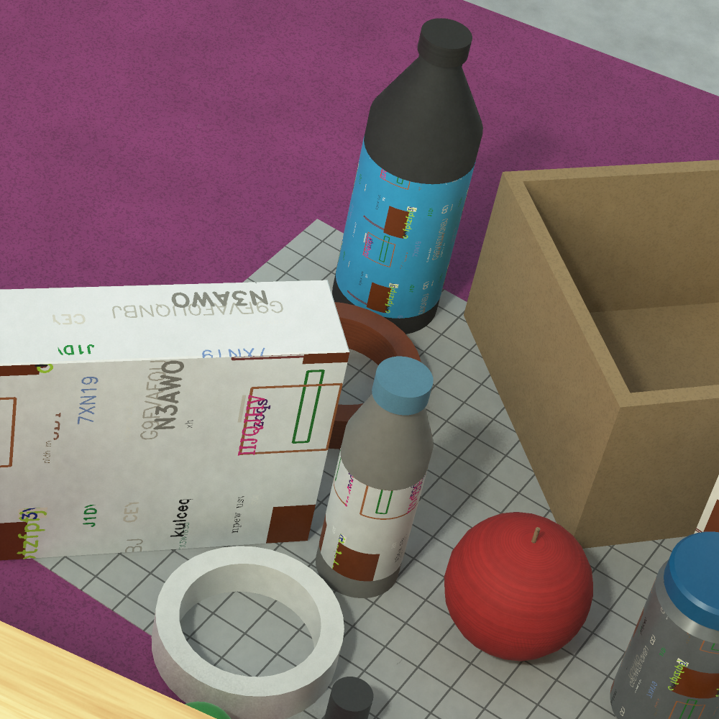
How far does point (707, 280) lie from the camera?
1353mm

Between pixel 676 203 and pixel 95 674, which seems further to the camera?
pixel 676 203

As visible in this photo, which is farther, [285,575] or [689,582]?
[285,575]

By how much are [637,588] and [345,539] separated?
7.25 inches

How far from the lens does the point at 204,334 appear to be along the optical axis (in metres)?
1.052

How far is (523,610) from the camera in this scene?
1.078m

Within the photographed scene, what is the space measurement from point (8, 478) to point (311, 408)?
0.163 metres

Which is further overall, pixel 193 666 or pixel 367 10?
pixel 367 10

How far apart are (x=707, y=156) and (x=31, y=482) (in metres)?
0.633

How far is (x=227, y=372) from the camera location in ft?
3.452

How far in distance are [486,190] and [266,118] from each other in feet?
0.536

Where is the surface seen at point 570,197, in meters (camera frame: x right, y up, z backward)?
(0.130, 0.100, -1.261)

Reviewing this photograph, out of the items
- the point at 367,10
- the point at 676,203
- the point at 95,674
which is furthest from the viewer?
the point at 367,10

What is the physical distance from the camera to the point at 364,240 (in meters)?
1.259

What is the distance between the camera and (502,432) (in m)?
1.254

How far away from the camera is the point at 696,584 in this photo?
1.027m

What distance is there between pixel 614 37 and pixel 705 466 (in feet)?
6.270

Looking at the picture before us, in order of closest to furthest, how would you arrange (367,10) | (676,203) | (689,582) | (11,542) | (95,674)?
(95,674) → (689,582) → (11,542) → (676,203) → (367,10)

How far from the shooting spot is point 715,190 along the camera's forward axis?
1293 millimetres

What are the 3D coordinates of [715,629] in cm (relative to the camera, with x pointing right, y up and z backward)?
(17.8, -13.5, -102.5)

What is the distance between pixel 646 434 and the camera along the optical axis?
113.5 cm

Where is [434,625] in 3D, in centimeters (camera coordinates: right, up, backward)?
(4.2, -14.8, -113.6)

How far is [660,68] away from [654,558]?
6.102 ft
